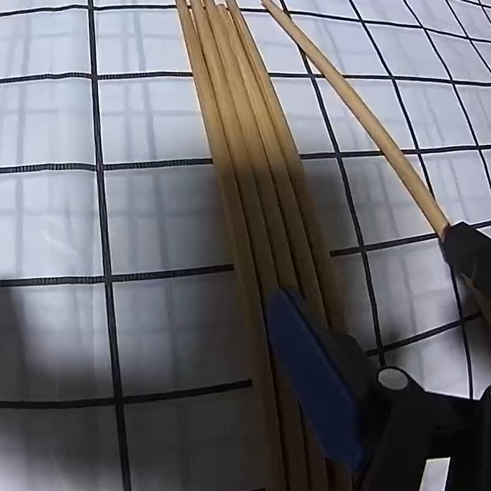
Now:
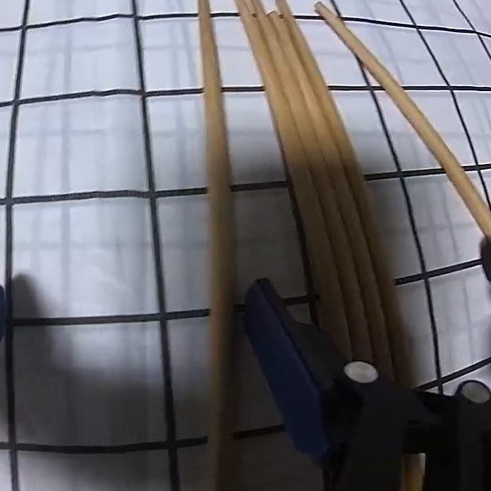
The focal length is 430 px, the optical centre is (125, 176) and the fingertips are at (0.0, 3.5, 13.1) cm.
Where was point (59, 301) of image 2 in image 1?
[12, 264]
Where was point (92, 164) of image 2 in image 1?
[46, 139]
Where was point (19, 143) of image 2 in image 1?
out of view
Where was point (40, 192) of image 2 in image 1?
out of view
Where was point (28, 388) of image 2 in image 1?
out of view
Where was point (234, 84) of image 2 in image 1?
[179, 69]
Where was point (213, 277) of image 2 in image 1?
[157, 244]
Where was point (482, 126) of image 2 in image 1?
[423, 113]
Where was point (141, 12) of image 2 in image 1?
[96, 4]
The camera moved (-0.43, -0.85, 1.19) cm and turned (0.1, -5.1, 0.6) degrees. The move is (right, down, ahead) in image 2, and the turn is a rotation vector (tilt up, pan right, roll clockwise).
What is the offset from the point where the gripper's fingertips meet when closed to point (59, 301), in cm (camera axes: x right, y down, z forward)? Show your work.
Same point in image 1: (12, 264)
Lens distortion: small
Corrected for the turn = (12, 264) rotated by (-0.1, 5.1, -0.6) degrees = (53, 264)
Shift in y = 264 - 301 = -37 px
Pixels from centre = 264 - 176 = 88 px
Depth = (focal length * move down - pixels from centre * move ahead) / shift = (430 * (-0.85) - 88 * 1.19) / (-37) = (-365.5 - 104.72) / (-37) = -470.22 / (-37) = 12.7 cm
Right of the camera = (x - centre x) * depth / focal length = (59 - 125) * 12.7 / 430 = -1.9 cm
Down from the camera = (y - centre y) * depth / focal length = (301 - 176) * 12.7 / 430 = 3.7 cm
From the fingertips = (right, down, depth) - fingertips = (-1.9, 3.7, 12.7) - (0.0, 3.5, 13.1) = (-1.9, 0.2, -0.4) cm
Would the fingertips close on that exact spot? maybe
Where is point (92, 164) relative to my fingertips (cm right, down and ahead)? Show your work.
Same point in image 1: (46, 139)
Lens distortion: small
Corrected for the turn = (46, 139) rotated by (-0.1, 5.1, -0.6) degrees = (85, 141)
Shift in y = 141 - 164 = -23 px
Pixels from centre = 141 - 176 = -35 px
Depth = (focal length * move down - pixels from centre * move ahead) / shift = (430 * (-0.85) - (-35) * 1.19) / (-23) = (-365.5 - (-41.65)) / (-23) = -323.85 / (-23) = 14.1 cm
Right of the camera = (x - centre x) * depth / focal length = (92 - 125) * 14.1 / 430 = -1.1 cm
Down from the camera = (y - centre y) * depth / focal length = (164 - 176) * 14.1 / 430 = -0.4 cm
From the fingertips = (right, down, depth) - fingertips = (-1.1, -0.4, 14.1) - (0.0, 3.5, 13.1) = (-1.1, -3.9, 1.0) cm
Would the fingertips close on that exact spot? no
